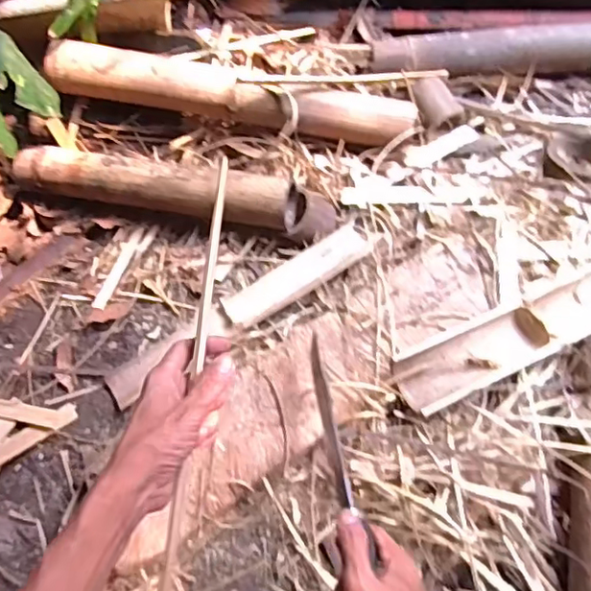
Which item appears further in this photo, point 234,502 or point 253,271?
point 253,271

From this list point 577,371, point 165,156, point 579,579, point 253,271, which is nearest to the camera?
point 579,579

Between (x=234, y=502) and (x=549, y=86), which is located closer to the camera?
(x=234, y=502)

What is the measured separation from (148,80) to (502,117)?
0.553 metres

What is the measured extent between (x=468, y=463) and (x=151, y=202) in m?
0.531

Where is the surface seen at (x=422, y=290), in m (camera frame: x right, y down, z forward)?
(0.158, -0.010, 0.781)

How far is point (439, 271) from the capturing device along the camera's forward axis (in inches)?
31.02

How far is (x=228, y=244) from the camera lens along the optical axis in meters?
0.858

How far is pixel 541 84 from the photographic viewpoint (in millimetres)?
986

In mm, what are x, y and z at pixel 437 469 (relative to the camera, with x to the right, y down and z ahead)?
(148, 183, 689)

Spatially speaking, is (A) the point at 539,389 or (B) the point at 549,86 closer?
(A) the point at 539,389

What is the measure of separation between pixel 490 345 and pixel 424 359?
0.268 ft

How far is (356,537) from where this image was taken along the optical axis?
0.536m

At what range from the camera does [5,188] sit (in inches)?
36.43

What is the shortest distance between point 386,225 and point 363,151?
0.124 m

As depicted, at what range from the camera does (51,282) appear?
2.830ft

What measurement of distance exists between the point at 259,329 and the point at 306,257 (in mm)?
119

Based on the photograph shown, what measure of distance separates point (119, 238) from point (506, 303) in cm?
54.4

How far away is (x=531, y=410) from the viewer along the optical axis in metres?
0.719

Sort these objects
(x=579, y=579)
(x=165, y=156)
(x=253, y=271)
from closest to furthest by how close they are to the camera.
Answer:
1. (x=579, y=579)
2. (x=253, y=271)
3. (x=165, y=156)

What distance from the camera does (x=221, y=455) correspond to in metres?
0.701

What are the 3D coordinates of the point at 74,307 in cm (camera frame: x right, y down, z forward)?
(-31.5, 1.6, 83.2)

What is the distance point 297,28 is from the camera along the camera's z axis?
105.3cm
